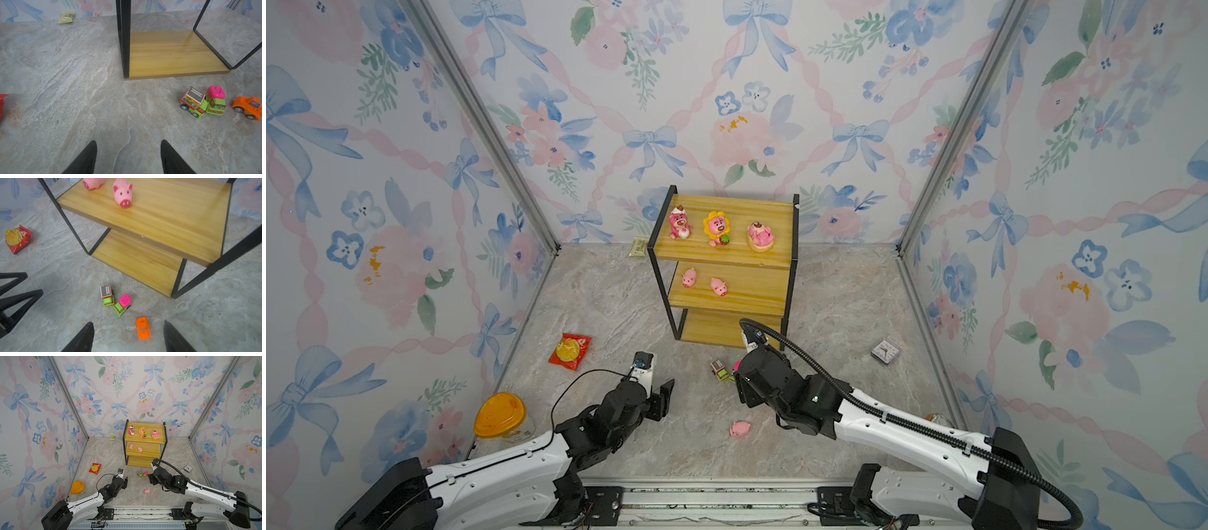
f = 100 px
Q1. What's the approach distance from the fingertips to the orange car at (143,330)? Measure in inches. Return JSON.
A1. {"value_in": 3.4}

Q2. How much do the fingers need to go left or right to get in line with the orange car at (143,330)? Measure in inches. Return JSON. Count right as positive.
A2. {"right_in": 1.4}

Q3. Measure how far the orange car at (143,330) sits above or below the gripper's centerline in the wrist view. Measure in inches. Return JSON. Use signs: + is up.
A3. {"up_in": -5.2}

